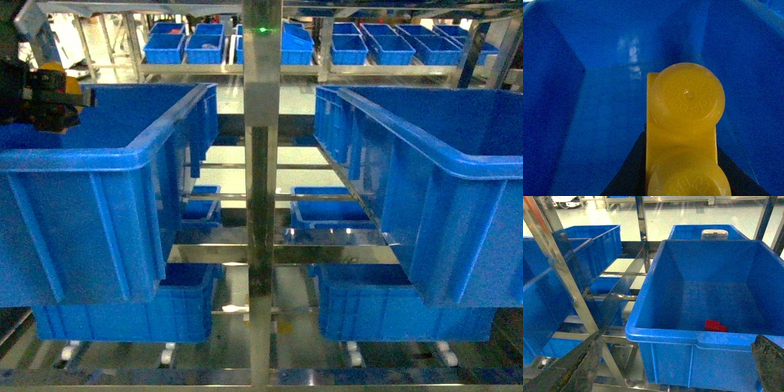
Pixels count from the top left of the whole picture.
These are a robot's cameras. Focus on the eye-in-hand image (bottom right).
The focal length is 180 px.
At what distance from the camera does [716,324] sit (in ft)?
1.516

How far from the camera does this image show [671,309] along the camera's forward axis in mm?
603

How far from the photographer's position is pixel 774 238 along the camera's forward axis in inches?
36.46

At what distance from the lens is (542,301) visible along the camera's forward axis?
1.588 ft

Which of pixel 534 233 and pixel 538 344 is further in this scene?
pixel 538 344

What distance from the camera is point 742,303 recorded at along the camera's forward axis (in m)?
0.600

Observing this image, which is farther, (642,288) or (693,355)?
(642,288)

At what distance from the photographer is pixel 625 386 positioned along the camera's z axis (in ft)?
2.614

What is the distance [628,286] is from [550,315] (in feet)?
1.135

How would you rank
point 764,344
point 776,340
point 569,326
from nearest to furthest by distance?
point 764,344 < point 776,340 < point 569,326

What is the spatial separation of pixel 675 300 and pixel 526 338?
0.439 meters

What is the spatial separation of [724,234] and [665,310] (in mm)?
520

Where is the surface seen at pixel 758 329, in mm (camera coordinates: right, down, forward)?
(302, 101, 499)

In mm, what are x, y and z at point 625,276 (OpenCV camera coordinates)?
(-117, -72, 763)

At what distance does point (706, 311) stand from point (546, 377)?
56.2cm

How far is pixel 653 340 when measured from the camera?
0.277 m

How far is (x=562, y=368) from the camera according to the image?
0.236ft
